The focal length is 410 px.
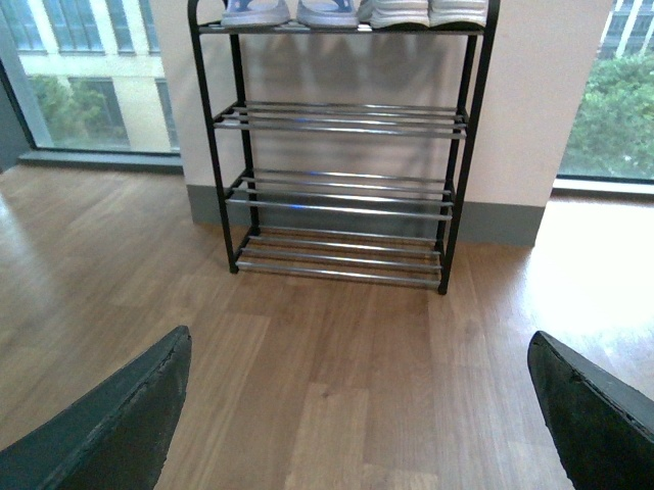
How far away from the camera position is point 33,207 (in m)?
1.29

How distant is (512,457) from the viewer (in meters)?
0.60

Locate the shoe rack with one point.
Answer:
(337, 116)

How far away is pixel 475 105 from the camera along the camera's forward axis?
0.69 meters

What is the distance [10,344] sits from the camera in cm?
80.9

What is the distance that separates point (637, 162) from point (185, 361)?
155.5cm

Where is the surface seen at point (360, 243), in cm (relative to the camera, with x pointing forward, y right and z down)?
(109.7, 8.8, -1.7)

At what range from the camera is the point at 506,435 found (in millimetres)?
629

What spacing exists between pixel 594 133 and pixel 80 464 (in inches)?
59.12

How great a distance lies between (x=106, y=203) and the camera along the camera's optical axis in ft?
4.27

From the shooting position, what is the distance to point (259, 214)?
1138mm

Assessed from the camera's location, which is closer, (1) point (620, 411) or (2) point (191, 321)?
(1) point (620, 411)

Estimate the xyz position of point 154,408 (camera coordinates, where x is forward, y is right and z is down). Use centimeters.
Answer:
(8.0, -3.4, 3.2)

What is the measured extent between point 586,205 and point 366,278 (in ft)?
2.64

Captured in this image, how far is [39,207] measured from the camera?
1285 millimetres

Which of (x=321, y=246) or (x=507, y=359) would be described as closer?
(x=507, y=359)

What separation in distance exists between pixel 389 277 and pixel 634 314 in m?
0.52

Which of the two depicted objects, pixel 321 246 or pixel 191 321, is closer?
pixel 191 321
